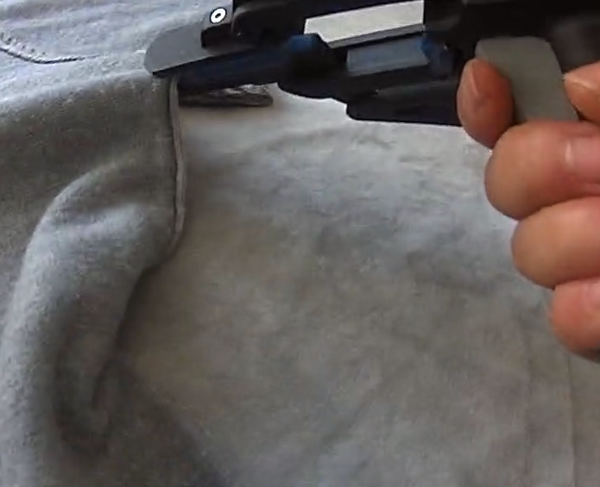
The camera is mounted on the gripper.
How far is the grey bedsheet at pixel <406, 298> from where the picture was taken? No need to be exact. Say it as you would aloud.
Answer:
Twenty-one centimetres.
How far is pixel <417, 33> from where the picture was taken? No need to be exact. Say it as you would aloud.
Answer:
Twenty centimetres.
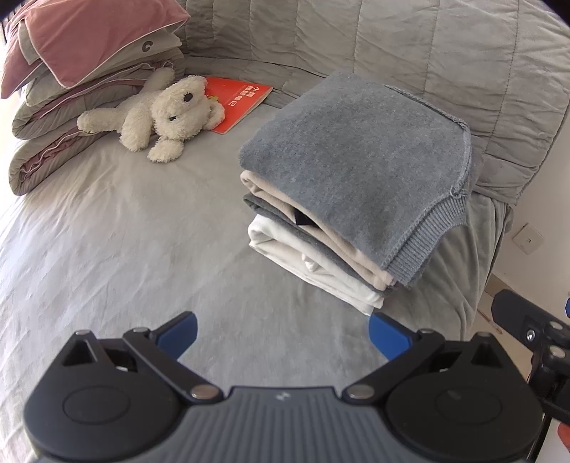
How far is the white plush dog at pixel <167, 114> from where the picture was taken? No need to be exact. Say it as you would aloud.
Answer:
Forty-one centimetres.
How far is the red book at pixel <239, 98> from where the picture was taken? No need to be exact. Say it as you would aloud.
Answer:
Fifty centimetres.
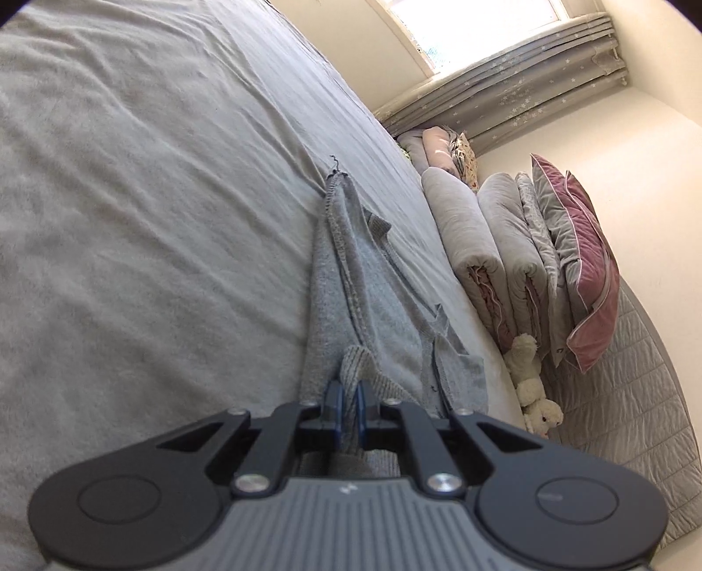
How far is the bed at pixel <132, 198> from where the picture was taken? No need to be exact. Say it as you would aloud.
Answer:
Eleven centimetres.
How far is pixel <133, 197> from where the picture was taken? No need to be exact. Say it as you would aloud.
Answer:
Eleven centimetres.
